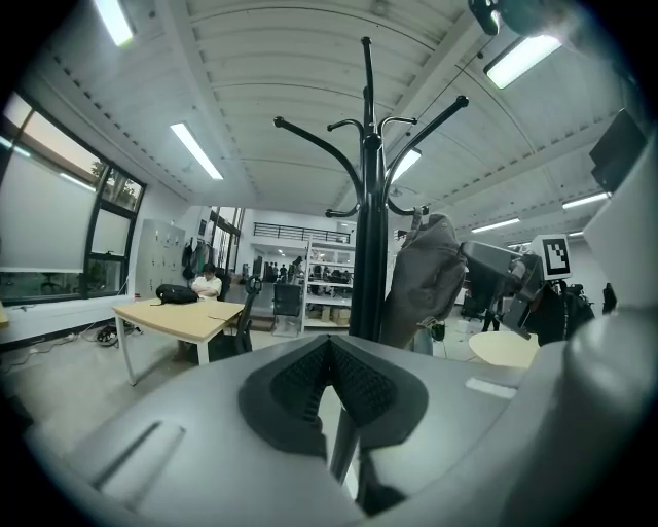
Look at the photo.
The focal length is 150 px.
Point (365, 151) is how far from the camera (meters)? Number only.
0.27
What's the z-distance of point (195, 278) from the camera (meters)? Number only.
3.22
Which is farther out, point (253, 169) or point (394, 172)?
point (253, 169)
Estimate depth: point (285, 183). In meters, please. Number only.
2.76
